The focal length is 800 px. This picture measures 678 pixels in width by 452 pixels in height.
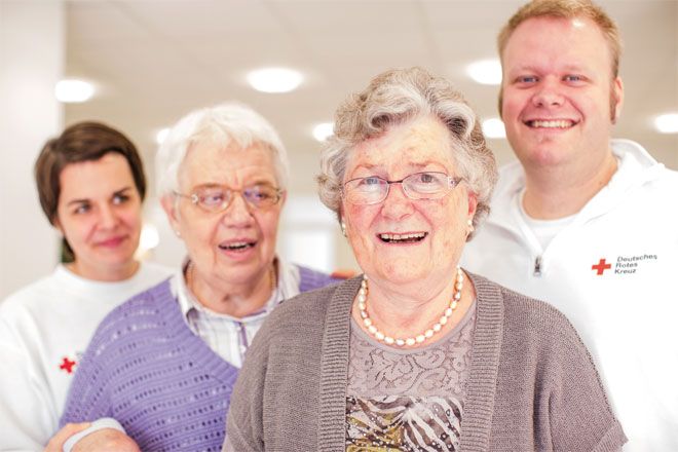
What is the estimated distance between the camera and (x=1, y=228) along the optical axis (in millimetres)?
3756

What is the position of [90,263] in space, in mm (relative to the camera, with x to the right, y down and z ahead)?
(-828, 125, 2670)

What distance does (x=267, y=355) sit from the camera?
1.71m

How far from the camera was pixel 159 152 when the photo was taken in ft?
7.27

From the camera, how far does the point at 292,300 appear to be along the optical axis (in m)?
1.79

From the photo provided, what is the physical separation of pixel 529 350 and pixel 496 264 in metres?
0.68

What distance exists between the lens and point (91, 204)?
267cm

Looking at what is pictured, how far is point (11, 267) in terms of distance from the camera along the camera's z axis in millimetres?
3818

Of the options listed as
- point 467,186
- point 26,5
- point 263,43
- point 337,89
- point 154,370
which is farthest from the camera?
point 337,89

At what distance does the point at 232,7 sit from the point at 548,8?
2282mm

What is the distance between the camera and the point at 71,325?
254cm

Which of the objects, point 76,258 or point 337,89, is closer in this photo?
point 76,258

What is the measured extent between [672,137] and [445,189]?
20.8 feet

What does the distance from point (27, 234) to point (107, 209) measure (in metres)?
1.45

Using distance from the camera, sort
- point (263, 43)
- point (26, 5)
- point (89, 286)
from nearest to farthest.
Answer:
point (89, 286) → point (26, 5) → point (263, 43)

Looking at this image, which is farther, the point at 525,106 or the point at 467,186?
the point at 525,106

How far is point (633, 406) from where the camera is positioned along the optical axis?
1906 millimetres

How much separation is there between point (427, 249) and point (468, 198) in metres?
0.17

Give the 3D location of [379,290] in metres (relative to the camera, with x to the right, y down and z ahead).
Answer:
(0.08, 0.13, 1.66)

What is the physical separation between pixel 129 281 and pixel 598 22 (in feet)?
5.58

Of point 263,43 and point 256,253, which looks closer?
point 256,253

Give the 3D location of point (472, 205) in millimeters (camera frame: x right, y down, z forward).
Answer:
(279, -42, 1681)

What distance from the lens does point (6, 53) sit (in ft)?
12.8
